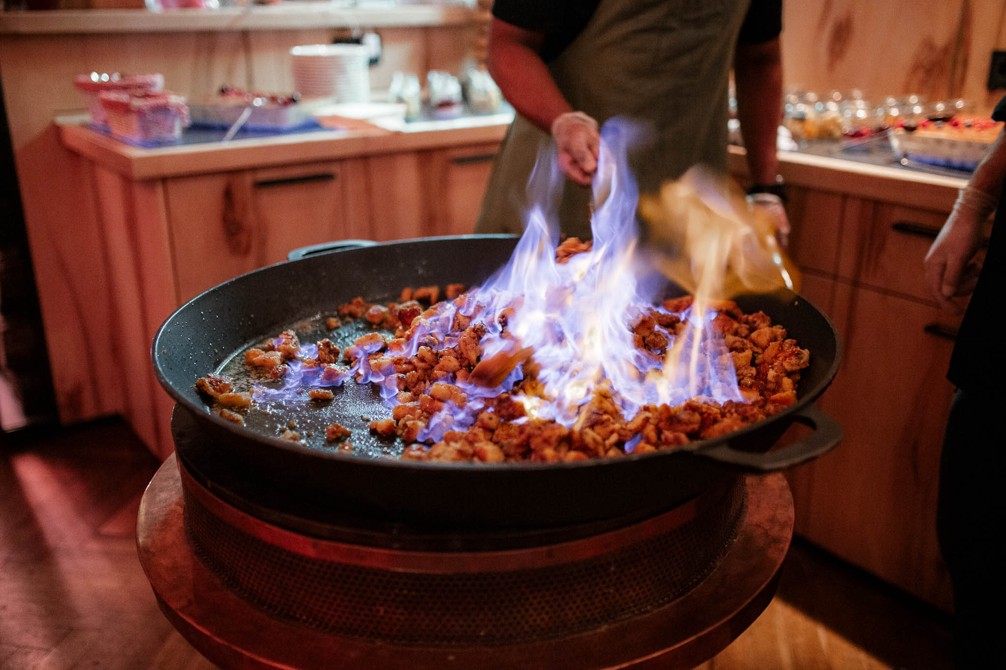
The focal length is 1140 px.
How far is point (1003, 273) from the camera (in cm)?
162.4
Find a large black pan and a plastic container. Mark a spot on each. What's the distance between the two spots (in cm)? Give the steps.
Large black pan: at (460, 481), depth ≈ 115.3 cm
Plastic container: at (259, 111), depth ≈ 279.1 cm
Offset across the image ≈ 88.8 cm
Depth offset = 279.1 - 115.3 = 163.8 cm
Straight-line distance = sqrt(offset across the image^2 + depth offset^2) = sqrt(88.8^2 + 163.8^2) = 186.3 cm
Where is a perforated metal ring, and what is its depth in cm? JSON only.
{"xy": [466, 593], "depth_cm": 121.4}
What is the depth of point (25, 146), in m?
2.895
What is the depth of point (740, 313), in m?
1.648
